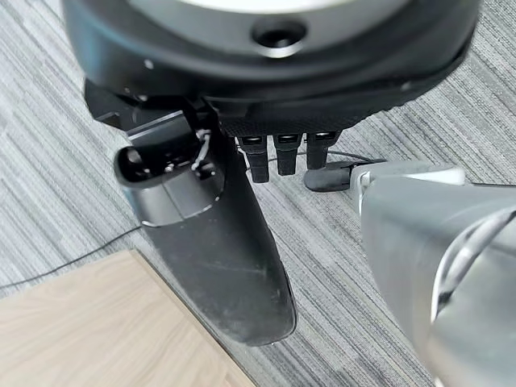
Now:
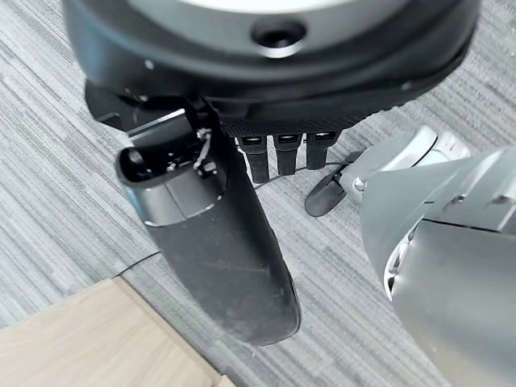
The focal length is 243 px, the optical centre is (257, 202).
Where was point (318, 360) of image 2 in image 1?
[340, 354]
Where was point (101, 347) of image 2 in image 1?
[120, 321]
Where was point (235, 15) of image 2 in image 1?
on the gripper
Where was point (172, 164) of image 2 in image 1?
on the gripper
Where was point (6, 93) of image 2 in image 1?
[25, 39]
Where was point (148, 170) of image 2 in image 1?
on the gripper
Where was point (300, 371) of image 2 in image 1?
[320, 364]
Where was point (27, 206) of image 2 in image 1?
[38, 166]
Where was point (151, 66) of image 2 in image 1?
on the gripper
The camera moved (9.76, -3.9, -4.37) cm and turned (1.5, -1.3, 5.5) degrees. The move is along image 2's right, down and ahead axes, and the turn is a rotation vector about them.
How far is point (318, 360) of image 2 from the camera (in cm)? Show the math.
In image 1: (340, 354)
Lens distortion: small
Without the rotation = (340, 354) rotated by (-1.5, 1.3, -5.5) degrees = (363, 355)
Parallax in x = 363 - 318 = 45 px
Pixels from centre = 363 - 257 = 106 px
Depth = (focal length * move right - pixels from centre * move ahead) / parallax = (243 * 9.76 - 106 * (-4.37)) / 45 = (2371.68 - (-463.22)) / 45 = 2834.9 / 45 = 63.0 cm
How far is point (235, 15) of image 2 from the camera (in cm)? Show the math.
In image 1: it moves with the camera, so can't triangulate
Depth: about 3.9 cm
